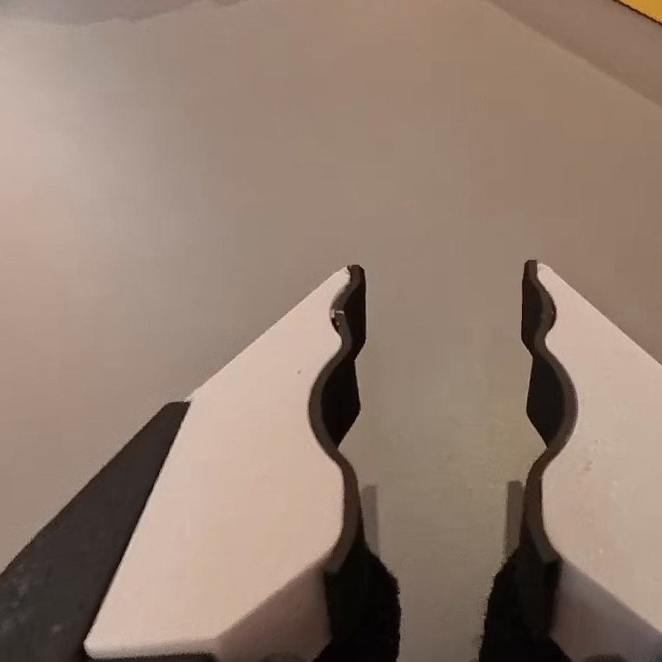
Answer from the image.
Input: At what distance from the camera does point (576, 209) appear in inches?
Output: 9.3 in.
Input: At what distance from the camera does the grey bench seen at (33, 239) appear in inches?
Output: 11.1 in.
Input: At what distance from the camera does point (265, 587) appear in inches?
Output: 2.7 in.
Input: At what distance from the camera does point (81, 359) appear in inches?
Output: 9.4 in.
Input: At what distance from the camera does point (172, 562) appear in inches?
Output: 2.9 in.
Input: At what distance from the camera does point (85, 508) appear in inches?
Output: 3.3 in.
Input: What's the z-distance of point (109, 567) from the camera in inches?
Output: 3.0 in.
Input: Depth of point (471, 195) from the viewer in inches?
Output: 9.9 in.
